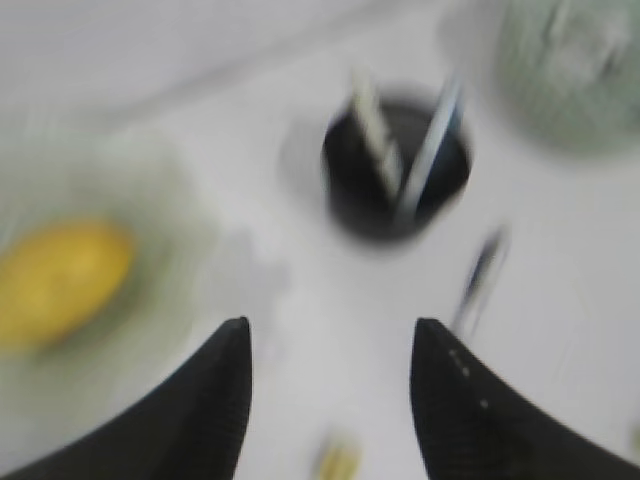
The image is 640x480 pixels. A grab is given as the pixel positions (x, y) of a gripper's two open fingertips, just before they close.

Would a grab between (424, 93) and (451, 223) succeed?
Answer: Yes

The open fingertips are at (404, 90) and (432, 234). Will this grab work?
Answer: Yes

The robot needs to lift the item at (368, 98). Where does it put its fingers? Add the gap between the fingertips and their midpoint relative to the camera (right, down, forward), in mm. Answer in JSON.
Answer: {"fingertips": [[319, 143], [468, 189]], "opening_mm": 90, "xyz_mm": [42, -32, 285]}

